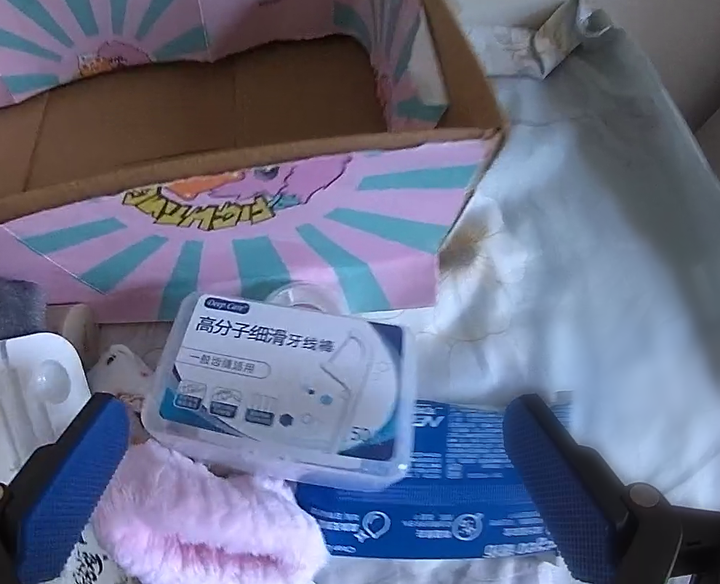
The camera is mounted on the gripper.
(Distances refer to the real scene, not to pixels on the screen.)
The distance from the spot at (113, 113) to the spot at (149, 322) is 5 inches.
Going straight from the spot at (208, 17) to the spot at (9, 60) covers 5 inches.
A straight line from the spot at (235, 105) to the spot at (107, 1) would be 4 inches long.
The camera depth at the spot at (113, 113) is 8 inches.
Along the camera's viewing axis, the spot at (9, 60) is 7 inches out.
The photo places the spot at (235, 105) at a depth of 9 inches.
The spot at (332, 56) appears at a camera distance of 10 inches.
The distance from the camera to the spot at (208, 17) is 8 inches.
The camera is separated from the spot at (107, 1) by 7 inches.
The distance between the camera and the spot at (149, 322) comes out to 7 inches.
